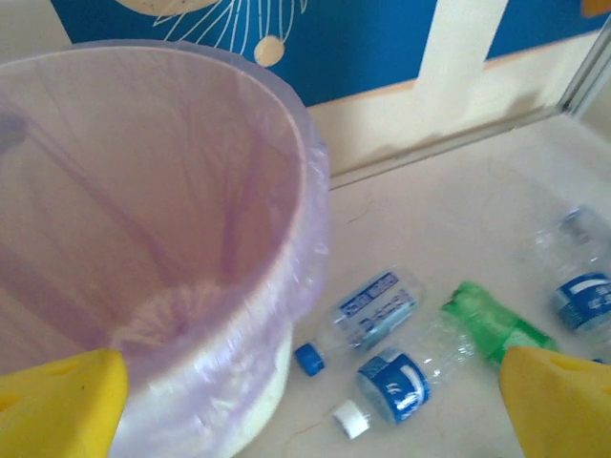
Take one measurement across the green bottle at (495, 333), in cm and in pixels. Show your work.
Actual size ≈ 5.7 cm
Opposite edges: (481, 353), (512, 311)
Size in the image = √((512 − 481)² + (353 − 311)²) = 52 px
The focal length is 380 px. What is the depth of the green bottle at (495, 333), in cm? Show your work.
Distance from the camera = focal length × actual size / size in the image = 380 × 5.7 / 52 = 41.7 cm
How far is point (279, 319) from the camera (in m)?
0.16
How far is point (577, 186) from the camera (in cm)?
59.2
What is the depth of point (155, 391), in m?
0.12
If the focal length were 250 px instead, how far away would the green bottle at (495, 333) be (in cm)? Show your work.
Distance from the camera = focal length × actual size / size in the image = 250 × 5.7 / 52 = 27.4 cm
